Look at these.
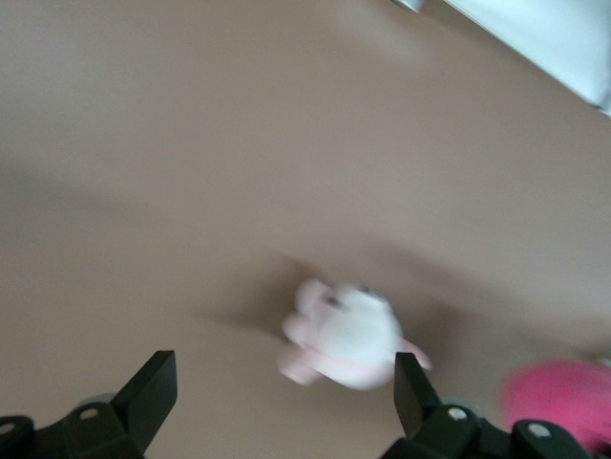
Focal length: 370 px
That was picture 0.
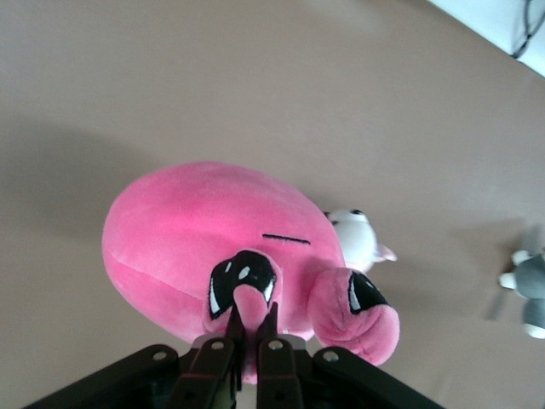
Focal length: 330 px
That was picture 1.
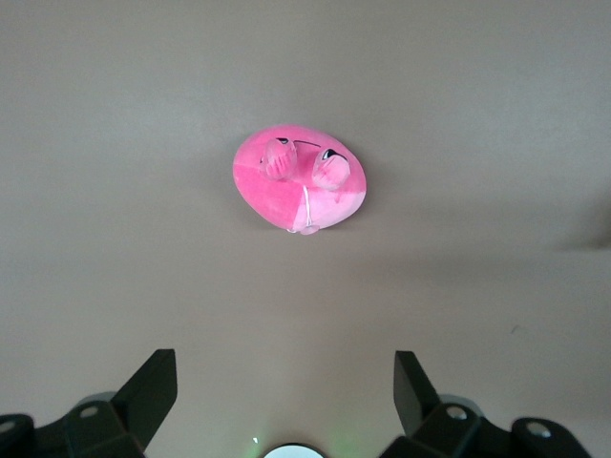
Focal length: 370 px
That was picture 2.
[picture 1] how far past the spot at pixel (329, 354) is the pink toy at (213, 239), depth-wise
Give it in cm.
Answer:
Approximately 7.7 cm.
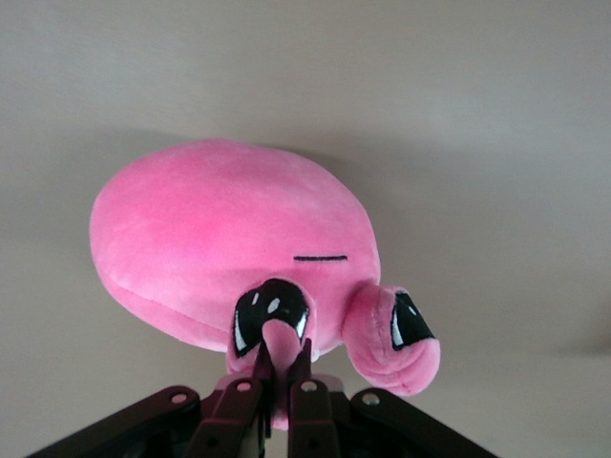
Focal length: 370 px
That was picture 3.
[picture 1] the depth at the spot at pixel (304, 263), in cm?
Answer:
Approximately 19.1 cm.
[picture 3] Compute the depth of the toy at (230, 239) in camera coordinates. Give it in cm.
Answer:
Somewhere near 19.2 cm.
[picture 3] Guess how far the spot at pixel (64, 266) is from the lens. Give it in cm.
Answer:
About 34.5 cm.
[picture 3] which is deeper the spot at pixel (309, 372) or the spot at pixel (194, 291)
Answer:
The spot at pixel (194, 291), it's more distant.
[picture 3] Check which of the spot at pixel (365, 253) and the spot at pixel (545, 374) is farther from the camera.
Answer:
I think the spot at pixel (545, 374).
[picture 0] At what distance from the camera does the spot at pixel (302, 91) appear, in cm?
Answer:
Estimated at 48.3 cm.
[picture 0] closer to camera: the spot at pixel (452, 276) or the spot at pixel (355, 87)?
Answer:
The closer one is the spot at pixel (355, 87).
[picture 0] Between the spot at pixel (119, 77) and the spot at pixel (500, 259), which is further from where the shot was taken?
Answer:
I'd go with the spot at pixel (500, 259).
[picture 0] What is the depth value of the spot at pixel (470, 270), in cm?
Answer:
The camera is 60.8 cm from the spot at pixel (470, 270).
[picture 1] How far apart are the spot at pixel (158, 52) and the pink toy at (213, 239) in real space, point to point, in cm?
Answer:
Approximately 41.2 cm.
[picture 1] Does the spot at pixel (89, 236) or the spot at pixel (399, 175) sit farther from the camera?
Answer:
I'd go with the spot at pixel (399, 175).
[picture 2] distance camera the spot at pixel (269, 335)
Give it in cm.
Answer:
66.0 cm.
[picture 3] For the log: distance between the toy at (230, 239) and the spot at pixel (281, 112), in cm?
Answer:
~18.1 cm
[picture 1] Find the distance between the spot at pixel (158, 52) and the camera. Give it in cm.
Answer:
The depth is 48.5 cm.
